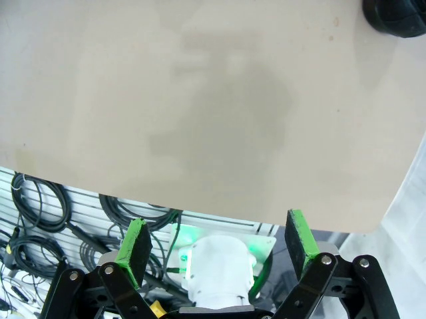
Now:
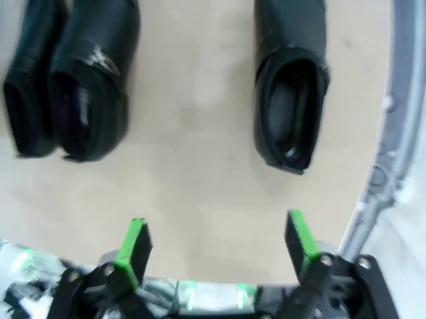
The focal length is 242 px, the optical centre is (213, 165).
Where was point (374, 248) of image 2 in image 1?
[352, 244]
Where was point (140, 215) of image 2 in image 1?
[188, 79]
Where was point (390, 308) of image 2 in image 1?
on the gripper
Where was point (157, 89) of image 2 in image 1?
out of view
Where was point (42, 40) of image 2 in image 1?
out of view
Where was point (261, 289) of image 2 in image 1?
[272, 257]
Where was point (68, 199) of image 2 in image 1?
[71, 49]
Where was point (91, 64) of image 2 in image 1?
out of view
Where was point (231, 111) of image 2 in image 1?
out of view
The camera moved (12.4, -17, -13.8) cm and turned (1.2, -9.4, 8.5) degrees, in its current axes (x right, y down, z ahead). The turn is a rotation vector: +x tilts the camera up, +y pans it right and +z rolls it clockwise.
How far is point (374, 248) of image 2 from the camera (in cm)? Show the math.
In image 1: (352, 244)
Lens distortion: too large to triangulate
Depth by eye ~ 137.5 cm
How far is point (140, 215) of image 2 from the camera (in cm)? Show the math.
In image 1: (188, 79)
Lens distortion: too large to triangulate
Depth by eye ~ 39.0 cm
